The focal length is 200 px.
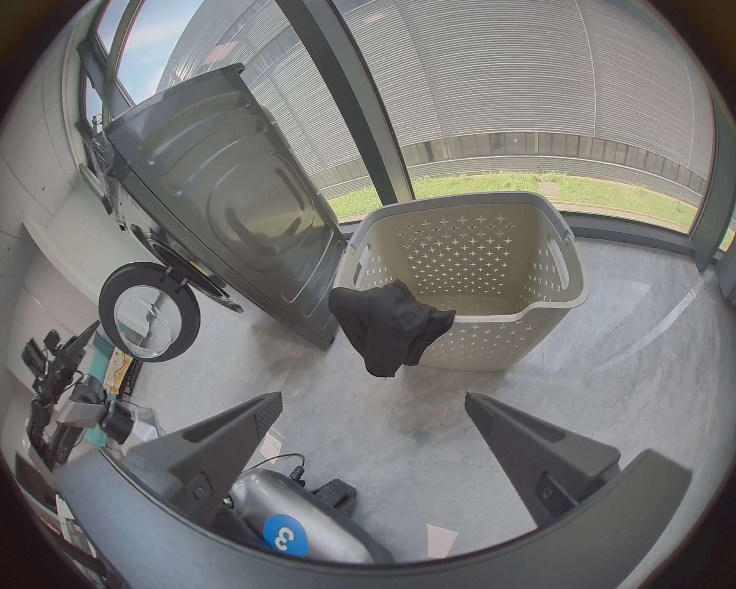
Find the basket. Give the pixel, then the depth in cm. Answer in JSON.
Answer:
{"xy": [460, 204], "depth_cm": 35.9}

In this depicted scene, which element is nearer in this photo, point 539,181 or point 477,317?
point 477,317

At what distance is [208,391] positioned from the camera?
0.829m

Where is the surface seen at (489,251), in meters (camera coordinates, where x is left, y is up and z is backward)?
(-0.287, 0.102, -0.423)

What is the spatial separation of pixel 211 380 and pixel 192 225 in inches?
38.82

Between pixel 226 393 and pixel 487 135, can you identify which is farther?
pixel 226 393

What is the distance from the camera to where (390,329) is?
0.870 feet

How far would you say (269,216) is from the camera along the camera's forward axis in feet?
1.462

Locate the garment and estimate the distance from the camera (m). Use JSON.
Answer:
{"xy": [386, 327], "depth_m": 0.266}

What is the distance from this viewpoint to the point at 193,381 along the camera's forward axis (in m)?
0.933

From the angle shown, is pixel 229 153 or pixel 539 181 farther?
pixel 539 181

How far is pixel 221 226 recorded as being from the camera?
345 mm

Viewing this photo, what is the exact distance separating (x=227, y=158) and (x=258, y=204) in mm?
130

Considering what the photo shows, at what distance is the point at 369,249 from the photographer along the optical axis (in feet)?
1.446

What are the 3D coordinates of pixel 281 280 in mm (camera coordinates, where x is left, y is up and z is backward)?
(225, 38, -497)

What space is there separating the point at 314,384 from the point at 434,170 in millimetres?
871

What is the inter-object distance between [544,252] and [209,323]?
176.5cm

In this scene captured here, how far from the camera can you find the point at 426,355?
0.442m

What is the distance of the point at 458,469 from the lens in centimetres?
35.0
